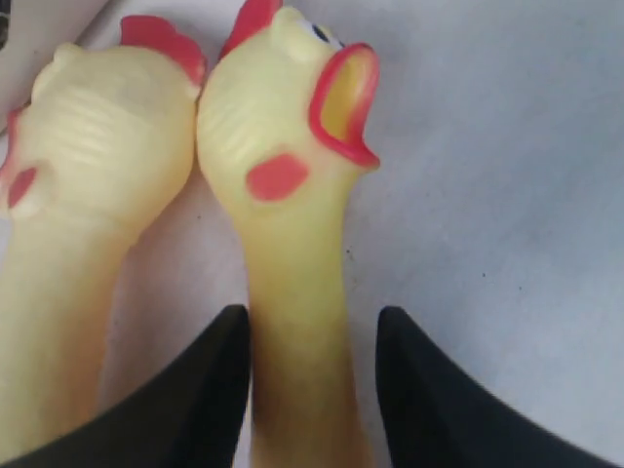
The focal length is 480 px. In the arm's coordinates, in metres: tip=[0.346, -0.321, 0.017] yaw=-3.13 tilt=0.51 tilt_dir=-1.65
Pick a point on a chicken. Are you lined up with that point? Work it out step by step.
Chicken: pixel (287, 97)
Spot straight below the gripper: (317, 340)
Gap right in the picture ≈ -0.007 m
Gap up in the picture ≈ 0.060 m
Picture right, in the arm's axes = (cos(yaw), sin(yaw)) = (cos(-3.13), sin(-3.13)) = (-1.000, -0.012)
Picture up, in the arm's axes = (-sin(yaw), cos(yaw)) = (0.012, -1.000)
Move = gap right × picture right + gap up × picture up = -0.007 × (-1.000, -0.012) + 0.060 × (0.012, -1.000) = (0.008, -0.060) m
New position = tip + move = (0.346, -0.321) + (0.008, -0.060) = (0.354, -0.381) m
Distance to move = √(0.008² + (-0.060)²) = 0.061 m
Lined up (within 0.02 m)? 0.061 ≥ 0.02, so no
